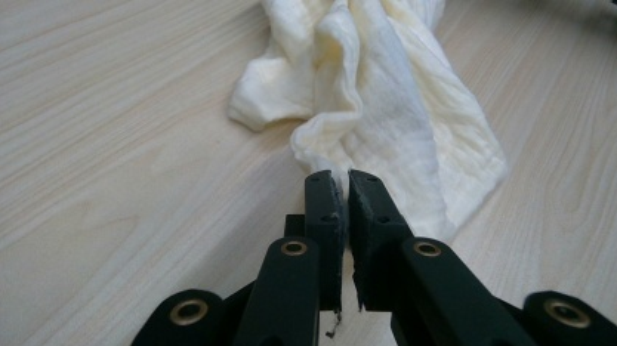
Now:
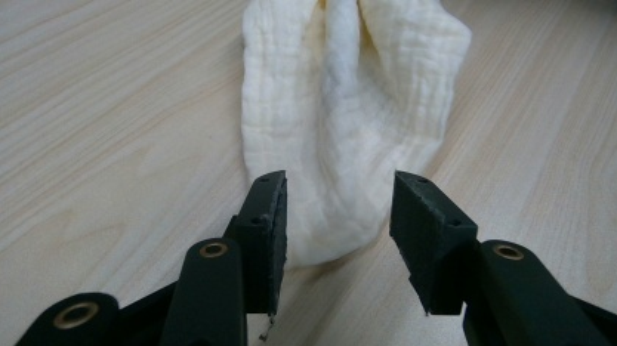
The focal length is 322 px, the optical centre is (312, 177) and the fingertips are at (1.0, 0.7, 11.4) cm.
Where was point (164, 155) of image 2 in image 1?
[176, 156]
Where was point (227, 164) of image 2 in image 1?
[233, 167]
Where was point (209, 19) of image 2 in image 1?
[217, 34]
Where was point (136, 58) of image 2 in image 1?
[149, 65]
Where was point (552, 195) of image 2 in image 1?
[514, 206]
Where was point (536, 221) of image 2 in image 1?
[500, 227]
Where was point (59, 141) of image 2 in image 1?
[77, 138]
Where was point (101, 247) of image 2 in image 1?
[117, 236]
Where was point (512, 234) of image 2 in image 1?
[480, 238]
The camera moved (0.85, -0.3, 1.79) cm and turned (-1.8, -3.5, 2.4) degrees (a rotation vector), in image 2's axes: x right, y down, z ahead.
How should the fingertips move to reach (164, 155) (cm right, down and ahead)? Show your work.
Same point in image 1: (176, 156)
Lens distortion: small
Without the rotation = (176, 156) rotated by (1.8, 3.5, -2.4) degrees = (197, 152)
Disparity in x = 197 - 164 = 33 px
Pixels from centre = 197 - 312 = -115 px
Depth = (focal length * move right - pixels from centre * move ahead) / disparity = (322 * 0.85 - (-115) * 1.79) / 33 = (273.7 - (-205.85)) / 33 = 479.55 / 33 = 14.5 cm
Right of the camera = (x - centre x) * depth / focal length = (164 - 312) * 14.5 / 322 = -6.7 cm
Down from the camera = (y - centre y) * depth / focal length = (155 - 177) * 14.5 / 322 = -1.0 cm
Offset = (right, down, depth) - fingertips = (-6.7, -1.0, 14.5) - (1.0, 0.7, 11.4) = (-7.7, -1.7, 3.1) cm
Between the fingers? no
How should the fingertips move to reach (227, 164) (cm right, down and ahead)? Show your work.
Same point in image 1: (233, 167)
Lens distortion: small
Without the rotation = (233, 167) rotated by (1.8, 3.5, -2.4) degrees = (253, 160)
Disparity in x = 253 - 227 = 26 px
Pixels from centre = 253 - 312 = -59 px
Depth = (focal length * move right - pixels from centre * move ahead) / disparity = (322 * 0.85 - (-59) * 1.79) / 26 = (273.7 - (-105.61)) / 26 = 379.31 / 26 = 14.6 cm
Right of the camera = (x - centre x) * depth / focal length = (227 - 312) * 14.6 / 322 = -3.9 cm
Down from the camera = (y - centre y) * depth / focal length = (164 - 177) * 14.6 / 322 = -0.6 cm
Offset = (right, down, depth) - fingertips = (-3.9, -0.6, 14.6) - (1.0, 0.7, 11.4) = (-4.9, -1.3, 3.2) cm
Between the fingers? no
